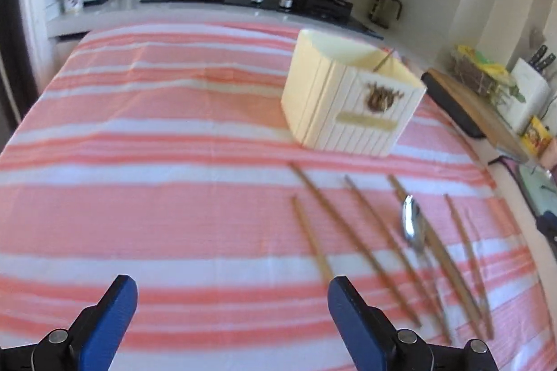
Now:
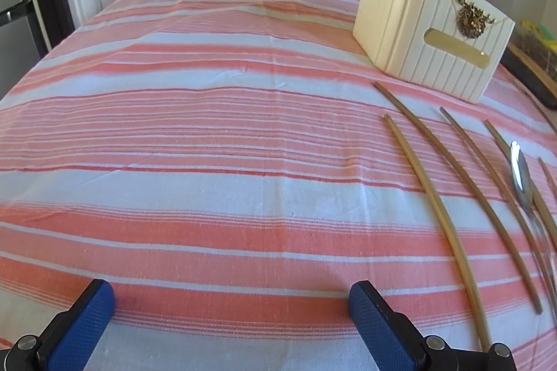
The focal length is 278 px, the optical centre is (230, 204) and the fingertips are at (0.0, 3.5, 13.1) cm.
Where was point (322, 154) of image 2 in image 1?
[243, 237]
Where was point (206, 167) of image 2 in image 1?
[168, 253]
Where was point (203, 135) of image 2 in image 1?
[163, 228]
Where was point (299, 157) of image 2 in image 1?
[228, 240]
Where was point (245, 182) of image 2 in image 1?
[193, 263]
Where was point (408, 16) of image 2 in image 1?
[322, 104]
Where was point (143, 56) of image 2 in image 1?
[109, 147]
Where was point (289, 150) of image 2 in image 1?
[221, 236]
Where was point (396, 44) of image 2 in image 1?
[312, 125]
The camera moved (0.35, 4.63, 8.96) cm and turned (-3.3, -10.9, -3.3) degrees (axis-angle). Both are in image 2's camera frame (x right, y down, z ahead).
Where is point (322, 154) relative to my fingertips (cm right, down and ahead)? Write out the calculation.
Match in image 1: (243, 237)
Lens distortion: small
With the camera's turn undone = (243, 237) rotated by (3.3, 10.9, 3.3) degrees = (295, 224)
Parallax in y = 224 - 154 = 70 px
Pixels from centre = 224 - 204 = 20 px
Depth = (focal length * move down - pixels from centre * move ahead) / parallax = (278 * 4.63 - 20 * 8.96) / 70 = (1287.14 - 179.2) / 70 = 1107.94 / 70 = 15.8 cm
Right of the camera ≈ 5.5 cm
Down from the camera ≈ -3.0 cm
Offset = (right, down, depth) - fingertips = (5.5, -3.0, 15.8) - (0.0, 3.5, 13.1) = (5.5, -6.5, 2.7) cm
Between the fingers? no
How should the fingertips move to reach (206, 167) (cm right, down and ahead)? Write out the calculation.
Match in image 1: (168, 253)
Lens distortion: small
With the camera's turn undone = (168, 253) rotated by (3.3, 10.9, 3.3) degrees = (220, 234)
Parallax in y = 234 - 167 = 67 px
Pixels from centre = 234 - 204 = 30 px
Depth = (focal length * move down - pixels from centre * move ahead) / parallax = (278 * 4.63 - 30 * 8.96) / 67 = (1287.14 - 268.8) / 67 = 1018.34 / 67 = 15.2 cm
Right of the camera = (x - centre x) * depth / focal length = (206 - 230) * 15.2 / 278 = -1.3 cm
Down from the camera = (y - centre y) * depth / focal length = (167 - 204) * 15.2 / 278 = -2.0 cm
Offset = (right, down, depth) - fingertips = (-1.3, -2.0, 15.2) - (0.0, 3.5, 13.1) = (-1.3, -5.5, 2.1) cm
Between the fingers? no
